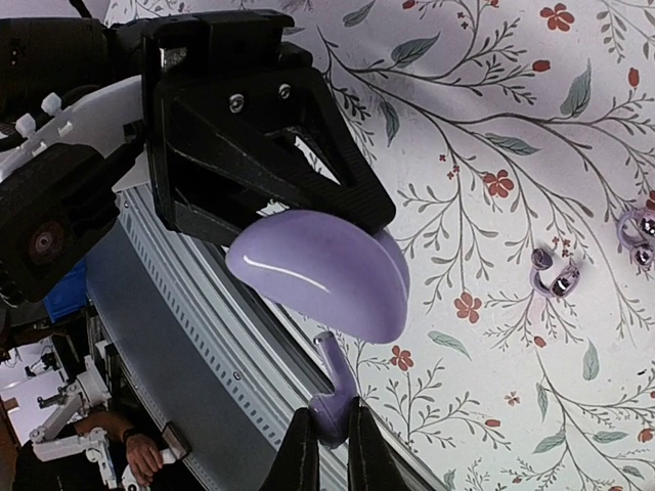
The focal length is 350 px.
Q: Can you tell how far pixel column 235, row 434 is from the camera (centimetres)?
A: 40.4 centimetres
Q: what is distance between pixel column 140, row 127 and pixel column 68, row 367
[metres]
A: 3.435 metres
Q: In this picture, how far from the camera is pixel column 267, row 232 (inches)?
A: 3.0 inches
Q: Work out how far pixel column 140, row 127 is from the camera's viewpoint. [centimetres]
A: 12.4 centimetres
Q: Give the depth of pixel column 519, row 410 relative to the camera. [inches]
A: 7.2 inches
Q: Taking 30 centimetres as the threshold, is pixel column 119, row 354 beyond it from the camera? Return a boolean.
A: True
